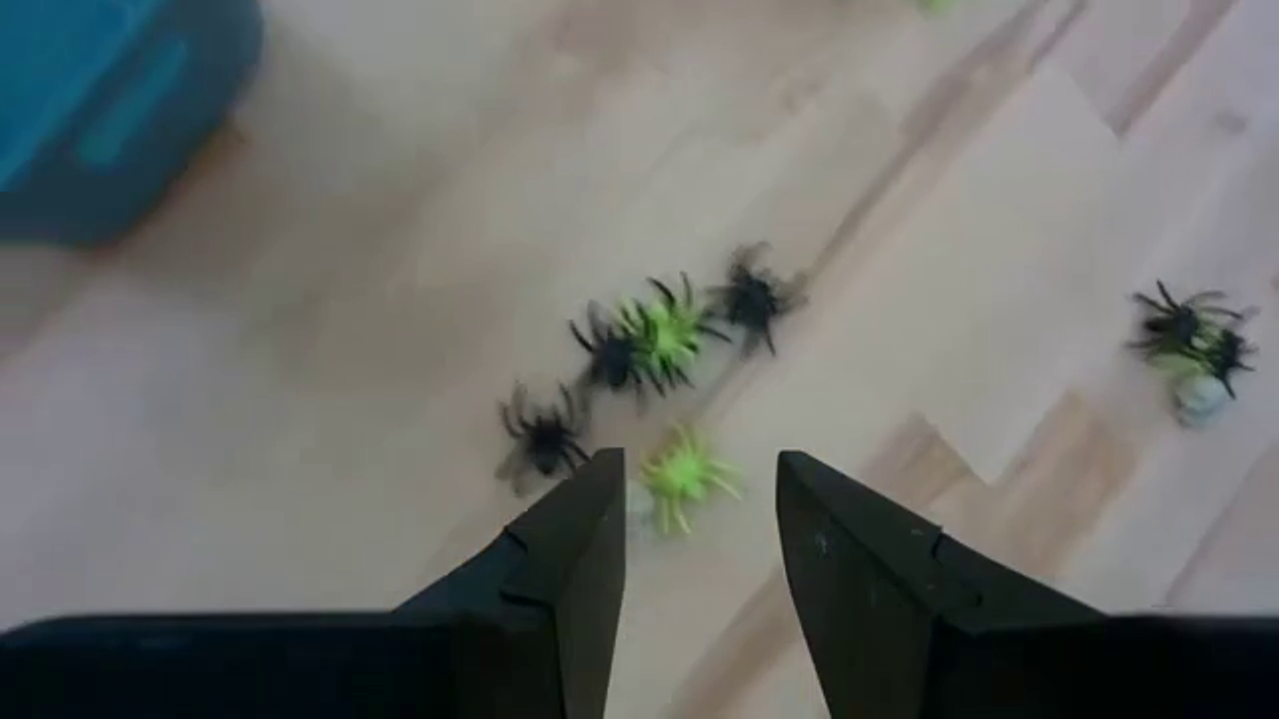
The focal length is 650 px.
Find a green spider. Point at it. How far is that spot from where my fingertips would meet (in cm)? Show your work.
Where the fingertips would meet: pixel (705, 478), depth ≈ 11.0 cm
Green spider: pixel (686, 472), depth ≈ 19.7 cm
Forward = object depth − fingertip depth = 19.7 − 11.0 = 8.7 cm
Right of the fingertips ≈ 0.2 cm
Down from the fingertips ≈ 1.3 cm
Total distance = √(forward² + right² + down²) = √(8.7² + 0.2² + 1.3²) = 8.8 cm
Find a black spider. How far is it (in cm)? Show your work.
Location: (548, 432)
Opposite edges: (512, 435), (585, 420)
Span in the image = √((585 − 512)² + (435 − 420)²) = 75 px
True span ≈ 2.1 cm
Depth = focal length × true span / span in the image = 650 × 2.1 / 75 = 18.2 cm
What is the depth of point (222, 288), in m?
0.168
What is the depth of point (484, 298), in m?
0.183
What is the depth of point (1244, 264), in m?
0.246
